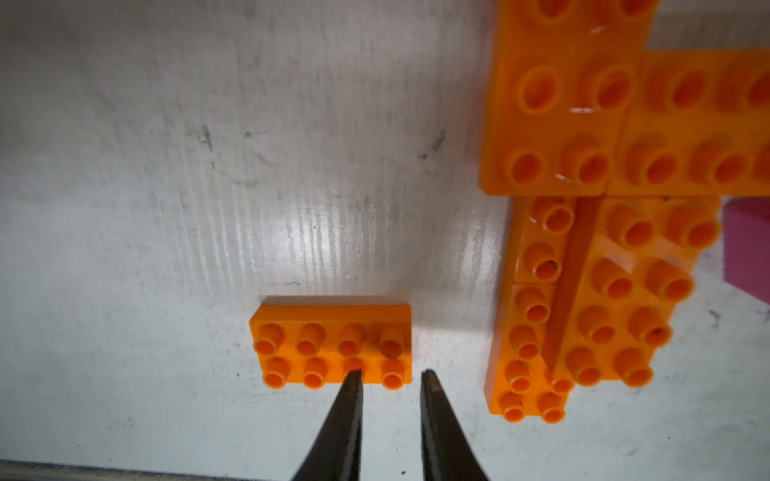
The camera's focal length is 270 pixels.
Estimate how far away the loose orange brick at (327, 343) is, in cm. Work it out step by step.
Real size ≈ 6.2 cm
Edges: (253, 343), (411, 344)
Apparent size = sqrt((411 - 253)^2 + (344 - 343)^2) = 158 px
Depth = focal length * real size / apparent size = 270 * 6.2 / 158 = 10.6 cm
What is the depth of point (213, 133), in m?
0.090
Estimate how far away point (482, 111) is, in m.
0.087
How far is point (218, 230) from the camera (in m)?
0.102
